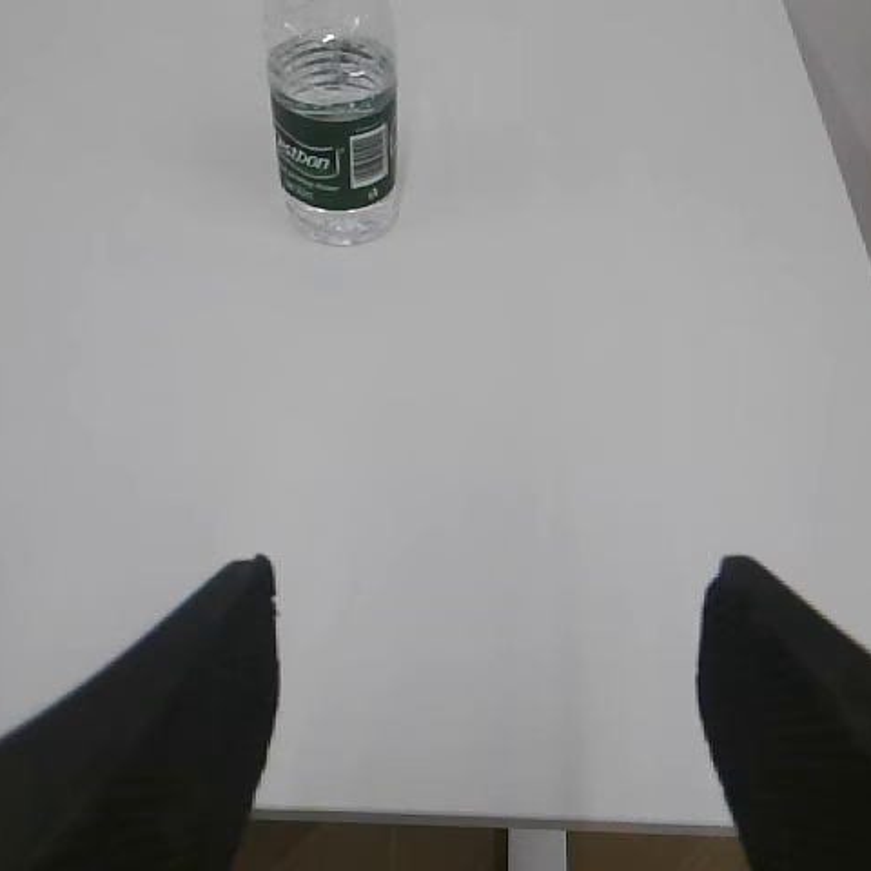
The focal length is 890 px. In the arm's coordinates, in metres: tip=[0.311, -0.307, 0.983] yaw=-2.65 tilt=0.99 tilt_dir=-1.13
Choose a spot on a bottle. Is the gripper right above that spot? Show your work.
Bottle: pixel (329, 46)
Spot straight below the gripper: (429, 821)
Gap right in the image ≈ -0.051 m
Gap up in the image ≈ 0.304 m
Image right, in the arm's axes = (cos(yaw), sin(yaw)) = (cos(-2.65), sin(-2.65)) = (-0.882, -0.472)
Image up, in the arm's axes = (-sin(yaw), cos(yaw)) = (0.472, -0.882)
Move = gap right · image right + gap up · image up = -0.051 · (-0.882, -0.472) + 0.304 · (0.472, -0.882) = (0.188, -0.244) m
Goal = tip + move = (0.311, -0.307) + (0.188, -0.244) = (0.499, -0.551) m
Distance to move = √(0.188² + (-0.244)²) = 0.308 m
Lined up (within 0.02 m)? 0.308 ≥ 0.02, so no
